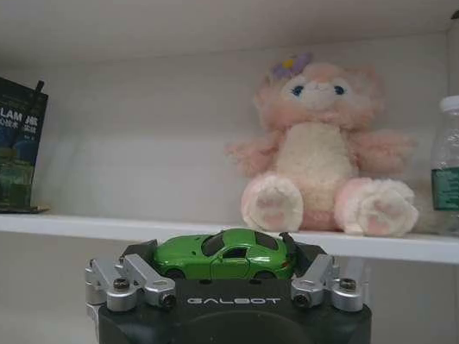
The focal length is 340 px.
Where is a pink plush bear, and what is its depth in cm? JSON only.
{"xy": [317, 109], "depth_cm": 46.4}
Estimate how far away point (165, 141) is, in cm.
65.2
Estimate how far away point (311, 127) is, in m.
0.465
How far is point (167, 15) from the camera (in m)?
0.527
